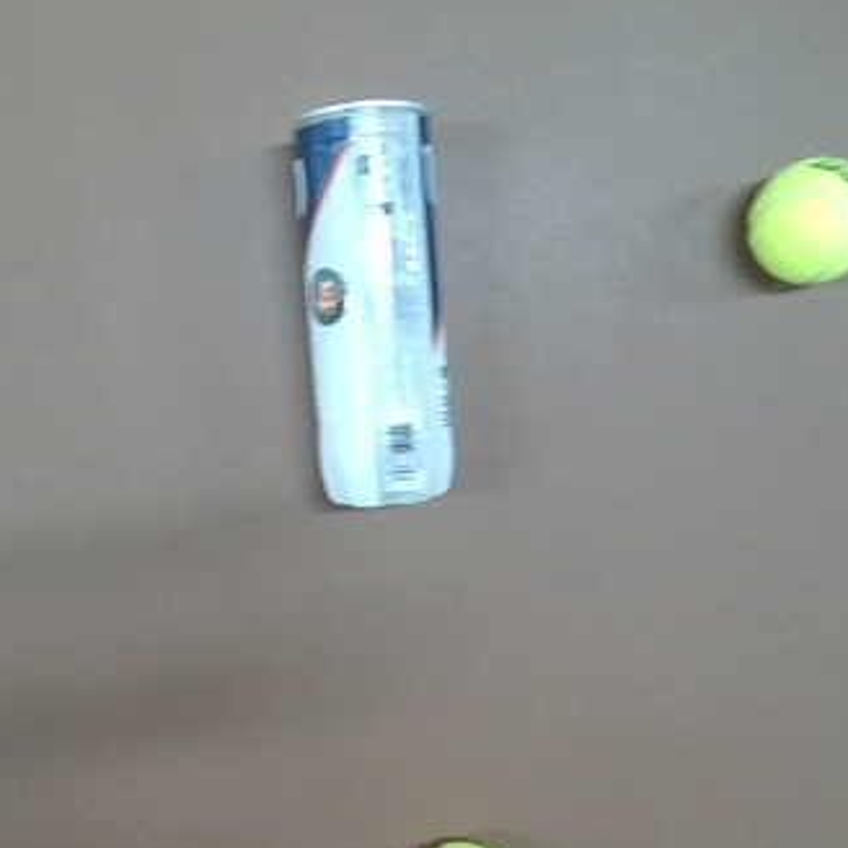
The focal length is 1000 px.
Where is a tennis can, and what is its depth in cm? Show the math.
Location: (373, 303)
Opposite edges: (358, 101), (391, 506)
Span in pixels = sqrt((391 - 358)^2 + (506 - 101)^2) = 406 px
Physical span ≈ 20.9 cm
Depth = focal length * physical span / span in pixels = 1000 * 20.9 / 406 = 51.5 cm
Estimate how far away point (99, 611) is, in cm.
63.3
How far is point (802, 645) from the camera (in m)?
0.64
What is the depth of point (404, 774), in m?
0.66
